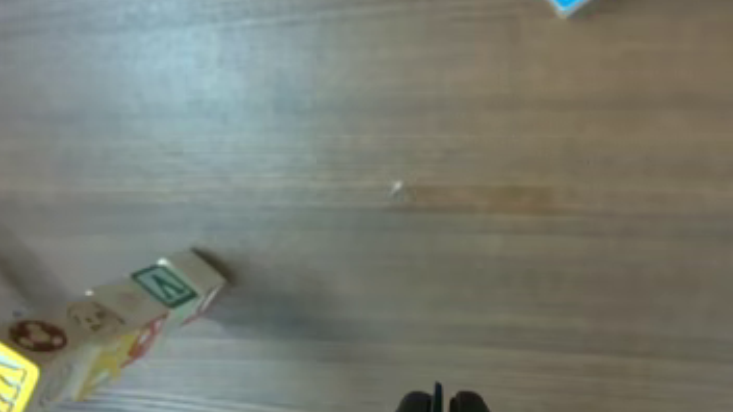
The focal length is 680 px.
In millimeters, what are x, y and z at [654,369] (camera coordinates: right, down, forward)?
(154, 87, 348)

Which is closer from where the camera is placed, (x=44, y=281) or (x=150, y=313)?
(x=150, y=313)

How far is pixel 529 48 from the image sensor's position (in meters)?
0.35

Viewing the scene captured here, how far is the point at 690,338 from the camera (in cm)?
34.1

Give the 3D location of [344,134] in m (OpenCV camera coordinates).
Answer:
(-0.011, -0.041, 0.381)

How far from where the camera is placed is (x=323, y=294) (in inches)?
15.62

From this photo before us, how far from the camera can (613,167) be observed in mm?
341

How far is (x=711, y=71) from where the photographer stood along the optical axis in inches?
12.66

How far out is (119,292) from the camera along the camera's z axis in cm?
34.2

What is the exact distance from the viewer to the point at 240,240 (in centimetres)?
40.7

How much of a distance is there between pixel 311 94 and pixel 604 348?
213 mm

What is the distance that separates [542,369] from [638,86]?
16.1 cm

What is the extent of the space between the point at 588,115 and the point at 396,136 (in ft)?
0.34

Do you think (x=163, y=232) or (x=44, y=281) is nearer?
(x=163, y=232)

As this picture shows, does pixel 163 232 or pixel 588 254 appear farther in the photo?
pixel 163 232

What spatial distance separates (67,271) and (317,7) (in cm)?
22.8

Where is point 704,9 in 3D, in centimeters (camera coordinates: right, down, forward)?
(17.1, -9.9, 31.9)

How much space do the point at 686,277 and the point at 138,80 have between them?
329 mm

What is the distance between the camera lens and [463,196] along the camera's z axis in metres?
0.37

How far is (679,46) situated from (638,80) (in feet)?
0.09

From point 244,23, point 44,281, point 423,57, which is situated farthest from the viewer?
point 44,281

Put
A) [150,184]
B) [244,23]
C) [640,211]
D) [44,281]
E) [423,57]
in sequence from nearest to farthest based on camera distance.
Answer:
[640,211] < [423,57] < [244,23] < [150,184] < [44,281]

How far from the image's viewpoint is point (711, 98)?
323 mm
